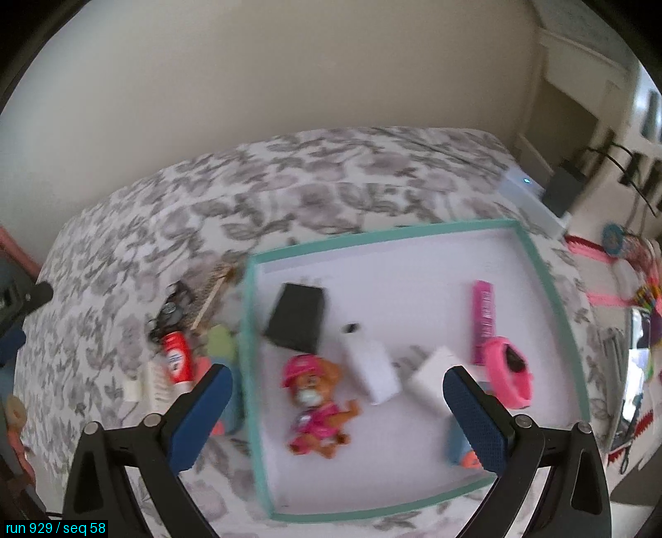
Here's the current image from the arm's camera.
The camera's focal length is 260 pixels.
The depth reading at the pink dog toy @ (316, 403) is 165 mm.
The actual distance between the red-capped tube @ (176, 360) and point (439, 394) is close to 230 mm.
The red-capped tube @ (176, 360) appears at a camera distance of 203 mm.
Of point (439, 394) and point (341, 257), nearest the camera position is point (439, 394).
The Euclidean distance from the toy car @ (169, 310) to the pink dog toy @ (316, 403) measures 174 mm.
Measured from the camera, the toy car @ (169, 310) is 218 mm away.
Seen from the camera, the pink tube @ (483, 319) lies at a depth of 196 mm.
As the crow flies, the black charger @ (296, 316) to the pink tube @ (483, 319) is 162 mm.
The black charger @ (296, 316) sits 198 mm from the camera.
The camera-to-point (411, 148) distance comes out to 337 mm.
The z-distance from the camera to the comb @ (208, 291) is 239 mm.
